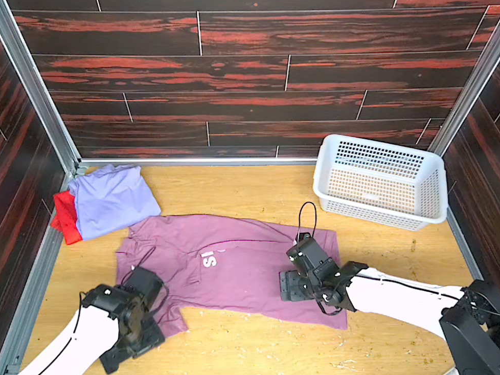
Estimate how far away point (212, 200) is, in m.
1.150
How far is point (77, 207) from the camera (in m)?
1.035
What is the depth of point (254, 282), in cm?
95.8
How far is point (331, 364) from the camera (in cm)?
84.0
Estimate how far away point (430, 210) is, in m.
1.030
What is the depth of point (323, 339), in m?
0.876
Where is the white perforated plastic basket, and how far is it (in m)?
(389, 184), 1.159 m
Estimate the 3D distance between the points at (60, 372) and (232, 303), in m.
0.508
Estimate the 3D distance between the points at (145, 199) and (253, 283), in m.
0.391
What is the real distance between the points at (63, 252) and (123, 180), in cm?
25.4
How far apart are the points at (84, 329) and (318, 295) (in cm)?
39.3
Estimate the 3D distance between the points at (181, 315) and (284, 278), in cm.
26.9
